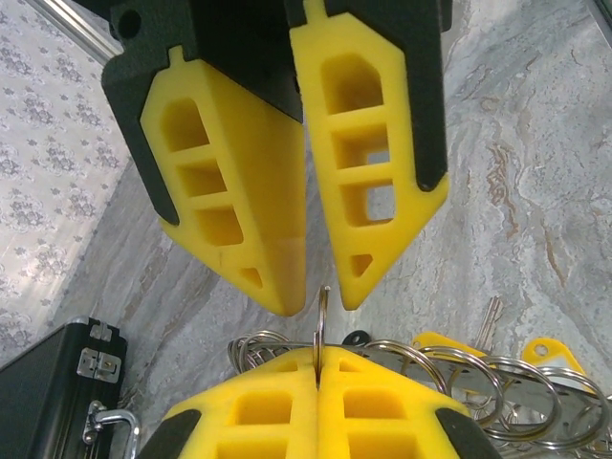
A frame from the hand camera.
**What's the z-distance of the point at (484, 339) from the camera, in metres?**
about 0.206 metres

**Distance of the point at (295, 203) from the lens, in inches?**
about 4.4 inches

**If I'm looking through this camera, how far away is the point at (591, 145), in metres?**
about 0.225 metres

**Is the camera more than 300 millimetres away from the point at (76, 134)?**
yes

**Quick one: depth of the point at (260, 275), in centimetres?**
about 9.0 centimetres

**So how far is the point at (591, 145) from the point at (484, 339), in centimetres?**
about 13.6 centimetres

